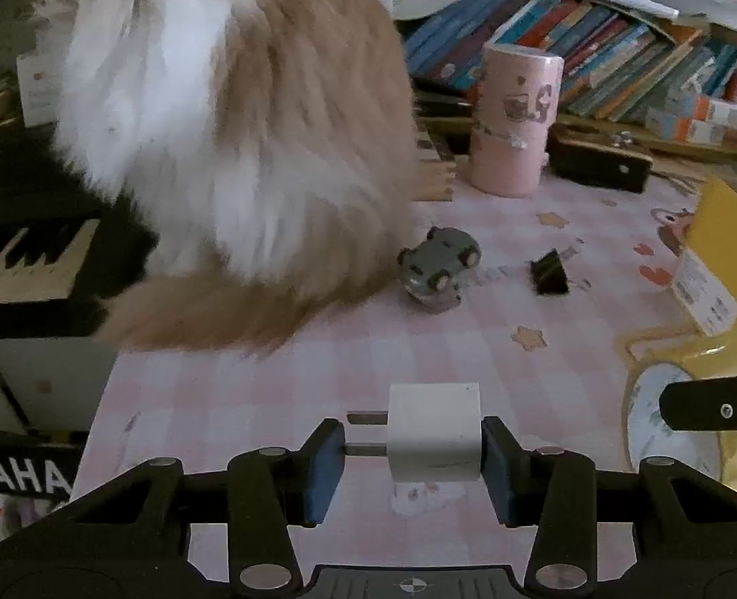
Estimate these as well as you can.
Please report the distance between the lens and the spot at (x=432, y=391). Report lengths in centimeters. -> 14.9cm
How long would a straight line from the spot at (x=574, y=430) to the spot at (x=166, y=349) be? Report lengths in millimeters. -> 281mm
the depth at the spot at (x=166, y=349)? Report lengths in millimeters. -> 343mm
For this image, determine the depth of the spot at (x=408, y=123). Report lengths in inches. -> 14.7in
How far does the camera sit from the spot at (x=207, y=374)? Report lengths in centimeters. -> 32.5cm
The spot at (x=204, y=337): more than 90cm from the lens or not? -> No
